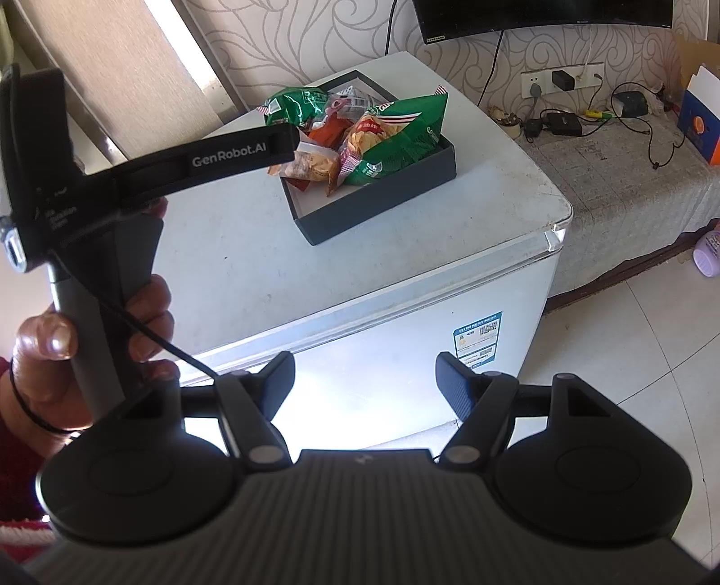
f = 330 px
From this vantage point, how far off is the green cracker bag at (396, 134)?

30 cm

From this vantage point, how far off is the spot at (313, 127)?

43 cm

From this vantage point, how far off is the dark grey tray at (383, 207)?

33 cm

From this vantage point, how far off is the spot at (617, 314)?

96 cm

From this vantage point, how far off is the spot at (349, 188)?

37 cm

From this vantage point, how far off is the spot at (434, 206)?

32 cm

